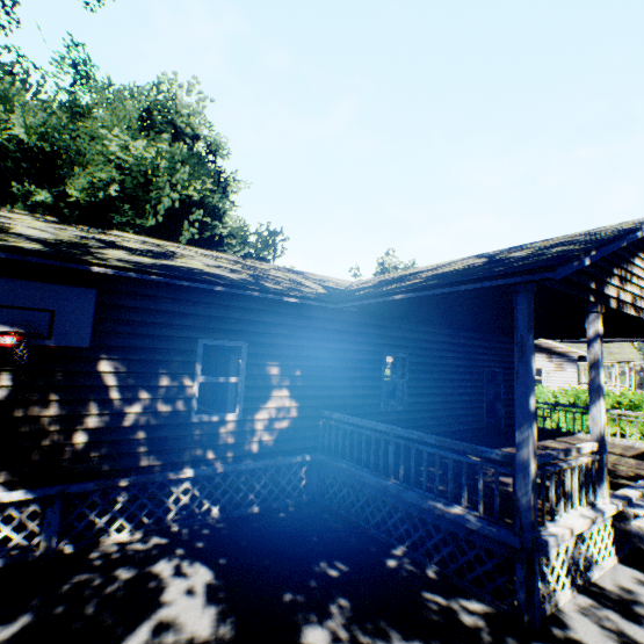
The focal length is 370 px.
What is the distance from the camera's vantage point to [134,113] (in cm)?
2988

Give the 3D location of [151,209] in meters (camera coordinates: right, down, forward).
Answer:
(-12.31, -8.17, 27.23)

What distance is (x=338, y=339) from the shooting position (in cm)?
940

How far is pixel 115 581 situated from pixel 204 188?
26162 millimetres

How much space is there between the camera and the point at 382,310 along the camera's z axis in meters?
8.76

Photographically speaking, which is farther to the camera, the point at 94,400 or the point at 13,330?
the point at 94,400

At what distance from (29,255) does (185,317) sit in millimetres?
2704

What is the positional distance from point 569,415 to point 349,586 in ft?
63.2

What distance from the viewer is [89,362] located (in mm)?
6414

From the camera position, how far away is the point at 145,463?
681cm

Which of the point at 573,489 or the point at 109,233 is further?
the point at 109,233

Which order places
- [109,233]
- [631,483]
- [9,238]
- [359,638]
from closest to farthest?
[359,638], [9,238], [631,483], [109,233]

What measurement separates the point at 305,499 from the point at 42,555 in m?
4.83

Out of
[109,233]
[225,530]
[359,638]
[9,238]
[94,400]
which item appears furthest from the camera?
[109,233]

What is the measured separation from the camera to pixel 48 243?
601 cm

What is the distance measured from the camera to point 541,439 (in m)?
12.2

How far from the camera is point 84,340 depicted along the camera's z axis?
19.9ft

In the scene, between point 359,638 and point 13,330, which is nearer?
point 359,638

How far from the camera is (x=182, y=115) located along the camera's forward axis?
109ft

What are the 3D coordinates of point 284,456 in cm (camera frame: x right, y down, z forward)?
(-81, 300, 838)

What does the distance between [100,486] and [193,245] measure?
26.5 metres

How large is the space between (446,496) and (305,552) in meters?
2.60

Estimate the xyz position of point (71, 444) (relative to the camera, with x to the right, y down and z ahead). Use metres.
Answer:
(-4.06, 2.00, 6.22)
